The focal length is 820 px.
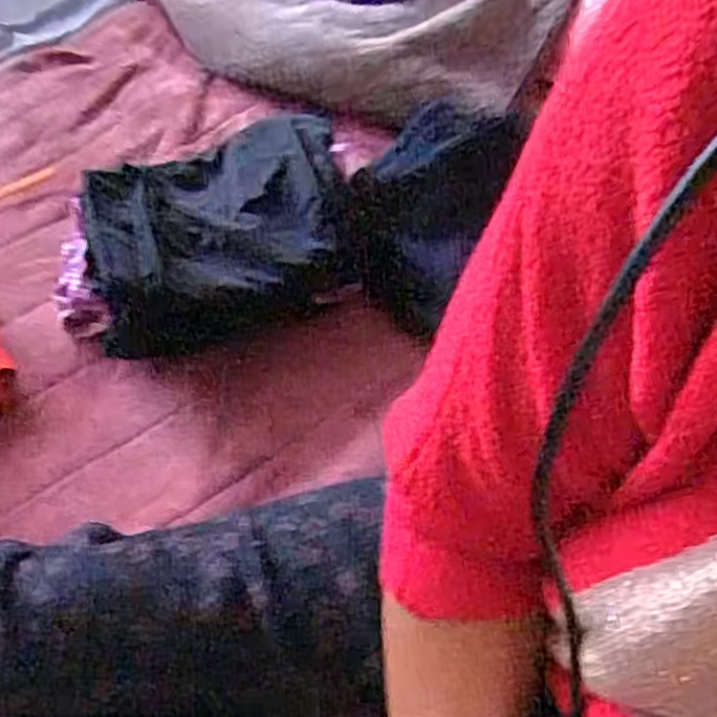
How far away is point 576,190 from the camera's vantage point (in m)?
0.235

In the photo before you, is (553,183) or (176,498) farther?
(176,498)

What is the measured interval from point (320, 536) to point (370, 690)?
0.097m

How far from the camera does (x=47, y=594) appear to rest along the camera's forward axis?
1.634 feet

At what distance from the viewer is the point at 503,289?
10.72 inches

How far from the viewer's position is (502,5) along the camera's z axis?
3.233 ft

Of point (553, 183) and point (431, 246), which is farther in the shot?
point (431, 246)

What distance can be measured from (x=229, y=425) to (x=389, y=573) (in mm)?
382

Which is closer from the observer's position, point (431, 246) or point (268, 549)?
point (268, 549)

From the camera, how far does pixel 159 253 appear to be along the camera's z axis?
2.437 ft

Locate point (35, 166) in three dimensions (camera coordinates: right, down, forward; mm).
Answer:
(-394, -232, 984)

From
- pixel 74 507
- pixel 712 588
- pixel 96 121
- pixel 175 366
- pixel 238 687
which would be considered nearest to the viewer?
pixel 712 588

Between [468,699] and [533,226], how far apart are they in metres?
0.218

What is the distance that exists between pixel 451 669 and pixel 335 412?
1.303 feet

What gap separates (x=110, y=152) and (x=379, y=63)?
330 millimetres

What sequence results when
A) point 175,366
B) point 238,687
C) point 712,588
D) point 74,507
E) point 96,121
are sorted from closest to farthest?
point 712,588 < point 238,687 < point 74,507 < point 175,366 < point 96,121

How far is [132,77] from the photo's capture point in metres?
1.053

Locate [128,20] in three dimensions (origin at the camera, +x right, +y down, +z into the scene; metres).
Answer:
(-0.316, -0.456, 1.132)

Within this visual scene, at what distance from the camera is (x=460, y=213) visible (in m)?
0.813

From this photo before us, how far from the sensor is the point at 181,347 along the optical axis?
29.56 inches

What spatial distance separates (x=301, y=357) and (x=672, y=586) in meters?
0.527

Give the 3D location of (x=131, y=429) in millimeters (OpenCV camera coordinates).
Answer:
(-208, 65, 727)

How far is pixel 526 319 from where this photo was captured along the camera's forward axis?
0.262 m
